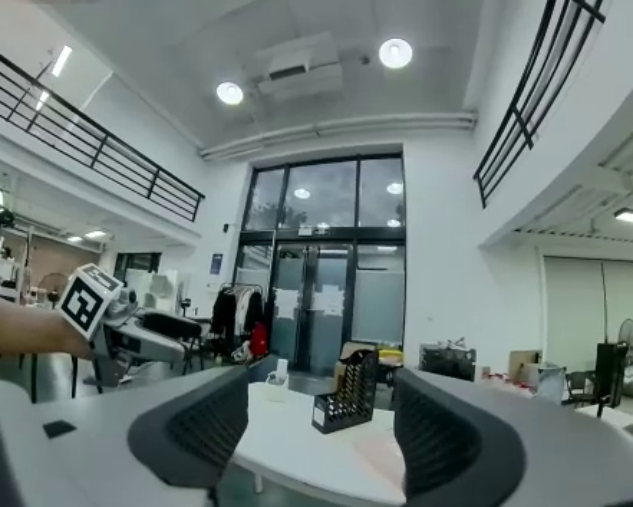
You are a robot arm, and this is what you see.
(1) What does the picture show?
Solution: A bright, high-ceilinged room with tall glass doors, railed upper levels, a white table holding a black rack, and a hand at the left near a device with a marker cube.
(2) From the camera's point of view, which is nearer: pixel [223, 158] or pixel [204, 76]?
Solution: Pixel [204, 76].
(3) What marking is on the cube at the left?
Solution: It has a black and white square marker pattern.
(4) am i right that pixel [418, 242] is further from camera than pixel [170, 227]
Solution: No.
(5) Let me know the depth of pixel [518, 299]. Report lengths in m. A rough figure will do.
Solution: 2.6 m.
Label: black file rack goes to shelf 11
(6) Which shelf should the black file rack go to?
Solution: Shelf 11
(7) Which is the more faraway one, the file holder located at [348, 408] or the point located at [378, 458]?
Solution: The file holder.
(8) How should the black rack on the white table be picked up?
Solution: Grip one of its upright walls
